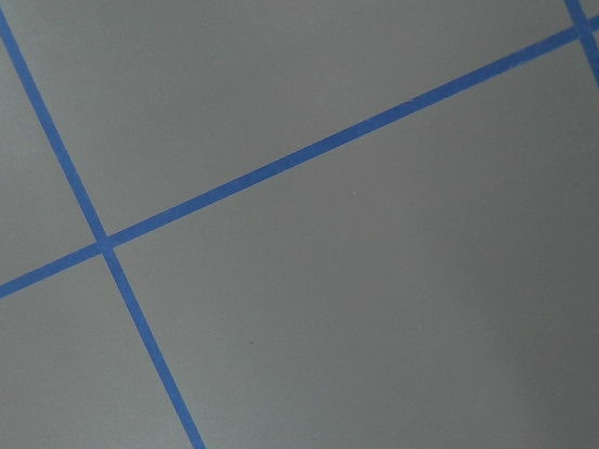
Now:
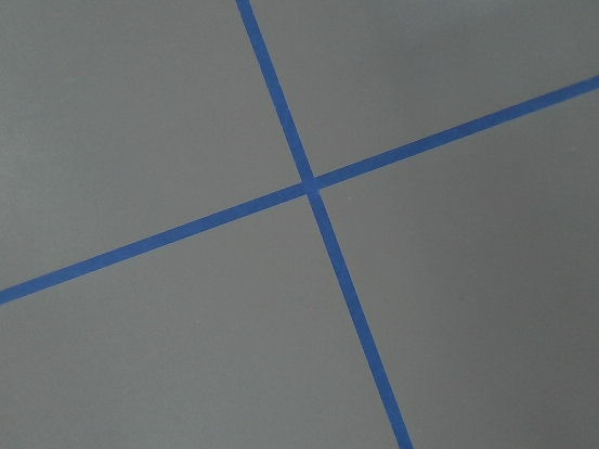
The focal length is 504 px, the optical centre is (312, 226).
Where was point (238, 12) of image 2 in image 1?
[19, 79]
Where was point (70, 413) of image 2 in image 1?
out of view
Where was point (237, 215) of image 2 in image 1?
[43, 275]
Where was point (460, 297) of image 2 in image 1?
[252, 342]
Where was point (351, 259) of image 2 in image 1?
[149, 311]
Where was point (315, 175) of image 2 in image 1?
[109, 233]
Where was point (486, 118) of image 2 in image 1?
[267, 168]
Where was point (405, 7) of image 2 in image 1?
[178, 57]
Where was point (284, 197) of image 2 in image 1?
[82, 257]
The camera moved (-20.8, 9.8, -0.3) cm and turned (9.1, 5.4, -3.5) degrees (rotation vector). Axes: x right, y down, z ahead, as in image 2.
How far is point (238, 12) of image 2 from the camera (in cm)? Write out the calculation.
Match in image 1: (19, 79)
Lens distortion: small
With the camera's turn undone = (19, 79) rotated by (-9.1, -5.4, 3.5) degrees = (-28, 137)
Shift in x = -28 - 238 = -266 px
Pixels from centre = -28 - 312 = -340 px
Depth = (focal length * move right - pixels from centre * move ahead) / shift = (504 * (-20.8) - (-340) * (-0.3)) / (-266) = (-10483.2 - 102) / (-266) = -10585.2 / (-266) = 39.8 cm
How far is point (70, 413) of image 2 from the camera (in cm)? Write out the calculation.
Match in image 1: out of view, so can't triangulate
Estimated depth ~ 37.7 cm
